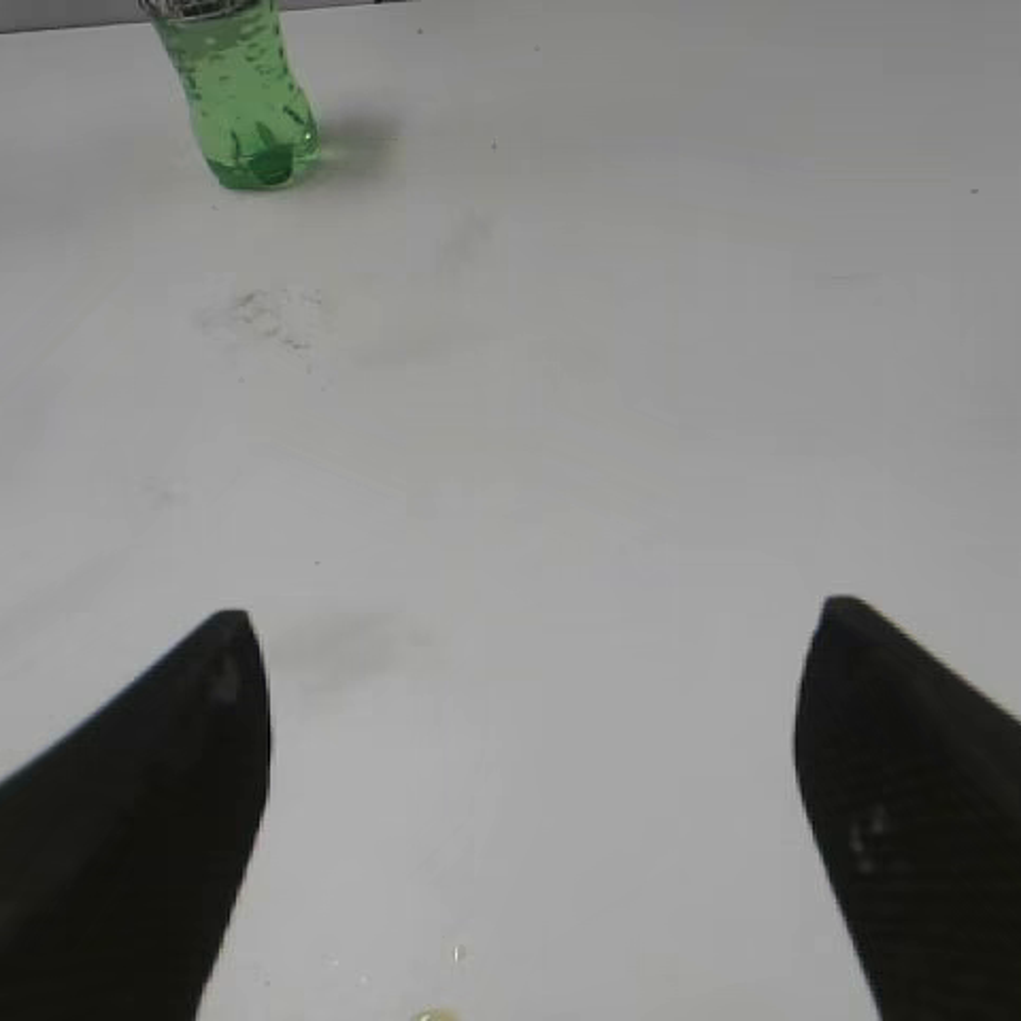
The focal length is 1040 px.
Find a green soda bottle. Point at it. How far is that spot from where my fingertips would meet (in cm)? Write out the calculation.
Where the fingertips would meet: at (537, 690), depth ~ 12.1 cm
Green soda bottle: at (247, 101), depth ~ 50.4 cm
Ahead = object depth - fingertip depth = 50.4 - 12.1 = 38.3 cm
Right of the fingertips ~ -14.2 cm
Down from the fingertips ~ -20.3 cm
Total distance = sqrt(ahead**2 + right**2 + down**2) = sqrt(38.3**2 + (-14.2)**2 + (-20.3)**2) = 45.6 cm
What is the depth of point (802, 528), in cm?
40.0
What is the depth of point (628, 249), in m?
0.495
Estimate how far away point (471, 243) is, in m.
0.505
